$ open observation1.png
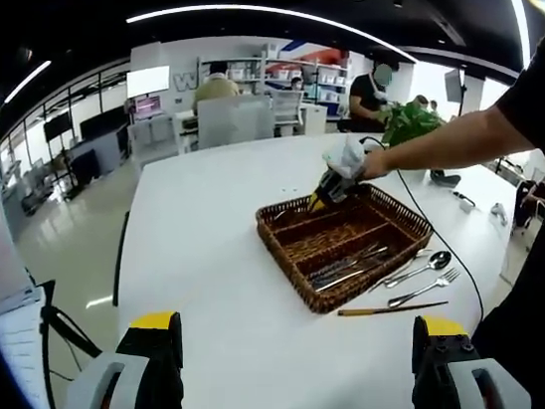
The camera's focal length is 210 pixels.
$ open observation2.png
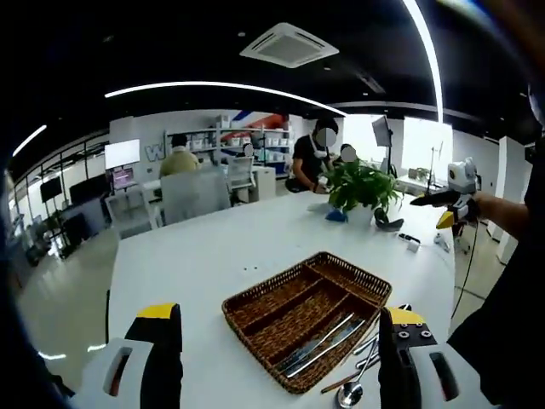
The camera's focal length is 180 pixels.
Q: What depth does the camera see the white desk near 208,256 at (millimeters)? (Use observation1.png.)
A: I'd say 410 mm.
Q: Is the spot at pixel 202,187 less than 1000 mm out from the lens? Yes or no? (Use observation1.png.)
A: Yes.
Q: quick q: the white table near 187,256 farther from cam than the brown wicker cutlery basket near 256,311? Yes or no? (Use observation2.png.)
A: Yes.
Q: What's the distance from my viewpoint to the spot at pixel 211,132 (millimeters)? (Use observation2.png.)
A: I'd say 3879 mm.
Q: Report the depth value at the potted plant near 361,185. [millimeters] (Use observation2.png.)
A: That's 721 mm.
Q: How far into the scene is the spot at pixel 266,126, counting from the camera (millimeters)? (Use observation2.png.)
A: About 4777 mm.
